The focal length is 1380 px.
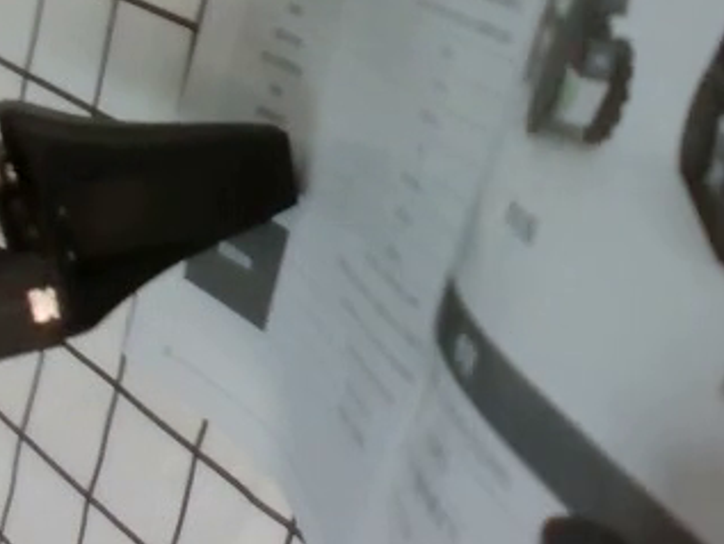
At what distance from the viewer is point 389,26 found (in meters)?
0.355

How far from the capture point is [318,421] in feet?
1.247

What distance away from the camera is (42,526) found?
0.497 m

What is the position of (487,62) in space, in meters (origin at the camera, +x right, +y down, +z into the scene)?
(0.030, -0.050, 0.328)

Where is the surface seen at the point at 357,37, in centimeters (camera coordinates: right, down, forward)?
(-0.1, -6.2, 36.5)

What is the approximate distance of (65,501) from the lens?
1.602ft

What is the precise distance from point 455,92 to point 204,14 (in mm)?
127

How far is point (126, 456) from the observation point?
460 millimetres

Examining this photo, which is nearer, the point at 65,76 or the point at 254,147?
the point at 254,147

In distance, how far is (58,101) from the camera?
0.502 meters

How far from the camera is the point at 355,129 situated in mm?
367

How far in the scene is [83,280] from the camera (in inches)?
14.50

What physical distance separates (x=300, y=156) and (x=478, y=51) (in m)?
0.074

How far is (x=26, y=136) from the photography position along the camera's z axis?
35.8cm

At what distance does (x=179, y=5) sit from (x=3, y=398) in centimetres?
16.9

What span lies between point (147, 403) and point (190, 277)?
5.2 centimetres

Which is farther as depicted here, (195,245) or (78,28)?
(78,28)

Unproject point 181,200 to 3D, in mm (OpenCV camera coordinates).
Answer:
(-49, -19, 374)

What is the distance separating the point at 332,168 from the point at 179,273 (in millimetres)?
80

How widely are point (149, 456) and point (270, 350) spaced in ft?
0.262

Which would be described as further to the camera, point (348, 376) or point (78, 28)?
point (78, 28)
